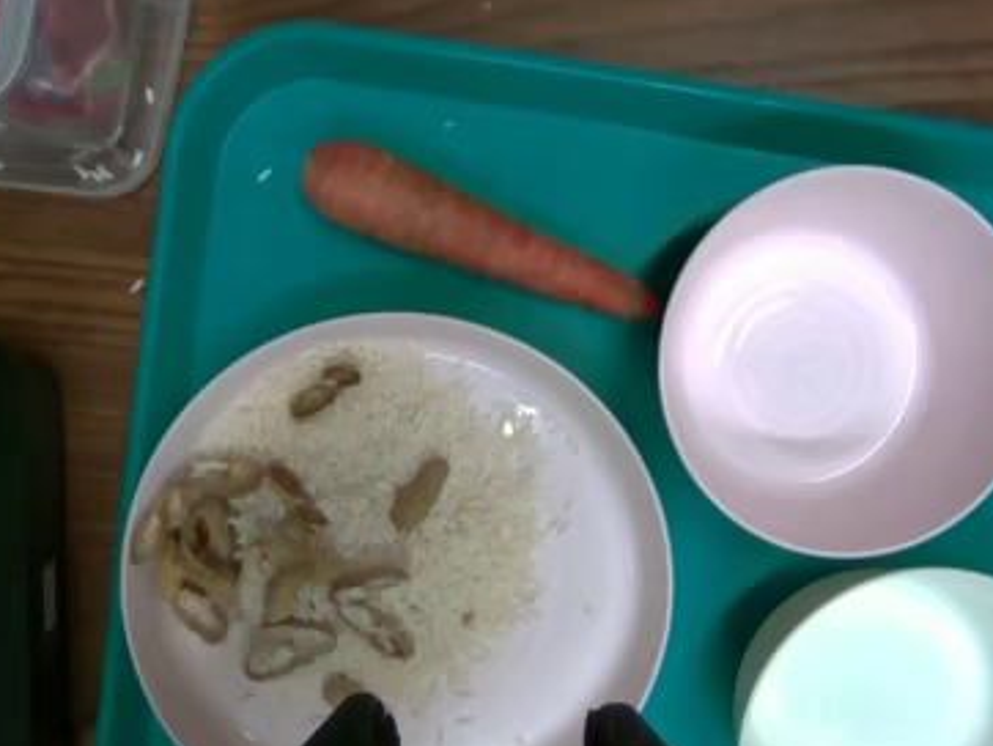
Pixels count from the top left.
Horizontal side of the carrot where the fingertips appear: right
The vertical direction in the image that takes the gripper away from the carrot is down.
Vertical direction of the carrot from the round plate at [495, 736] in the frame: up
